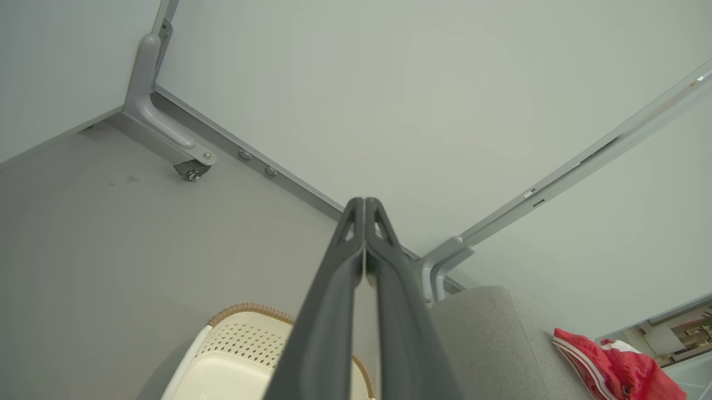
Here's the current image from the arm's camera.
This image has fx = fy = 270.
Q1. Quick one: depth of the spot at x=524, y=254?
A1. 87.3 centimetres.

Q2. Quick one: depth of the spot at x=583, y=328?
A2. 109.4 centimetres.

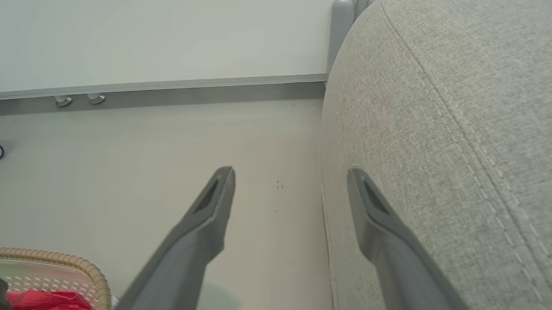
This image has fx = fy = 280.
Q3. Quick one: depth of the spot at x=474, y=235?
A3. 10.7 centimetres.

Q4. Quick one: depth of the spot at x=249, y=18?
A4. 51.3 centimetres.

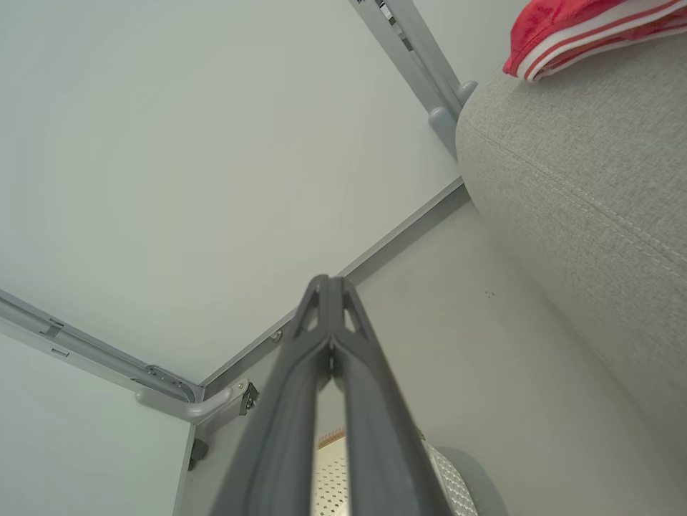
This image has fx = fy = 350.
Q5. Quick one: depth of the spot at x=553, y=370?
A5. 48.0 centimetres.

Q6. Quick one: depth of the spot at x=262, y=59?
A6. 56.9 centimetres.

